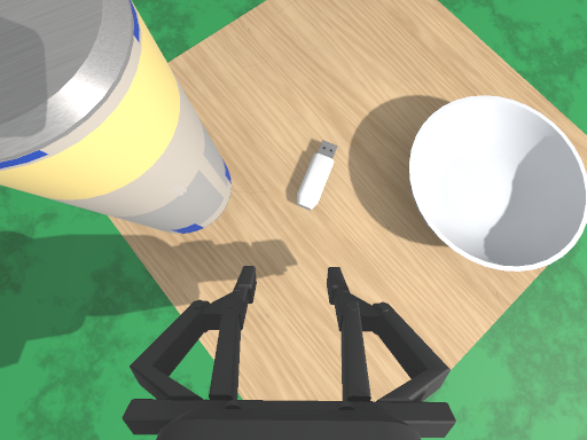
**Question:** Give the depth of the can @ (x=102, y=117) relative to the camera.
**Answer:** approx. 6 cm

**Question:** Estimate the camera's range to the USB stick @ (x=317, y=175).
**Answer:** approx. 17 cm

**Question:** What's the distance to the bowl @ (x=499, y=183) from the camera position?
**Answer:** approx. 18 cm

**Question:** Estimate the camera's range to the spot at (x=431, y=252).
**Answer:** approx. 17 cm

**Question:** Estimate how far from the lens the spot at (x=329, y=209) is.
**Answer:** approx. 17 cm

**Question:** does the spot at (x=234, y=83) sit further than 12 cm away from the lens
Write 1 for yes and 0 for no.
**Answer:** 1

**Question:** Looking at this photo, would you say the spot at (x=345, y=75) is nearer to the camera than the spot at (x=239, y=262)? Write 1 for yes and 0 for no.
**Answer:** 0

**Question:** What's the camera's distance to the spot at (x=256, y=249)?
**Answer:** approx. 17 cm

